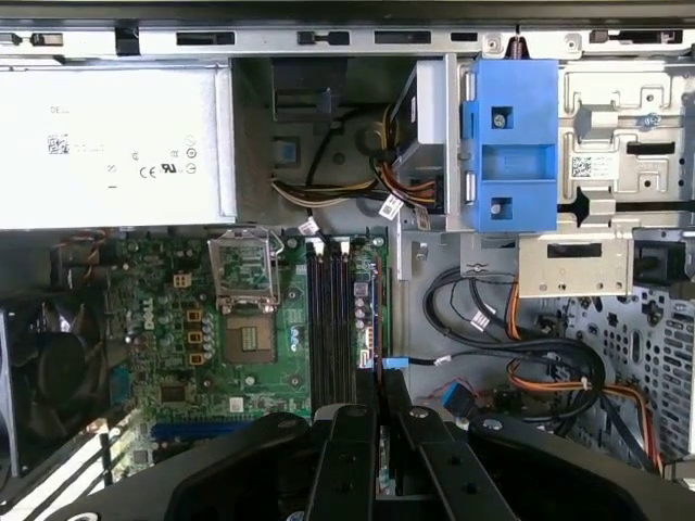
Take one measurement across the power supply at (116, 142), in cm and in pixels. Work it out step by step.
True size ≈ 7.5 cm
Endpoints: (116, 71), (117, 225)
Size in the image = sqrt((117 - 116)^2 + (225 - 71)^2) = 154 px
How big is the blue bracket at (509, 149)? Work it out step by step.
True size ≈ 8.1 cm
Endpoints: (509, 60), (509, 231)
Size in the image = 231 - 60 = 171 px
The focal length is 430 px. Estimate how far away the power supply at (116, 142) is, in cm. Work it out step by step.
Depth = focal length * true size / size in the image = 430 * 7.5 / 154 = 20.9 cm
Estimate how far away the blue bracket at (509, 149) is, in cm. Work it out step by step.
Depth = focal length * true size / size in the image = 430 * 8.1 / 171 = 20.4 cm
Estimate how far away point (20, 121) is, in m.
0.21
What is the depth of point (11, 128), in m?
0.21
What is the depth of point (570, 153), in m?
0.21
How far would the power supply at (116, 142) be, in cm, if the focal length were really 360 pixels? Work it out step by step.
Depth = focal length * true size / size in the image = 360 * 7.5 / 154 = 17.5 cm
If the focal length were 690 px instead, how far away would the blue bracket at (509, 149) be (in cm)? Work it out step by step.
Depth = focal length * true size / size in the image = 690 * 8.1 / 171 = 32.7 cm
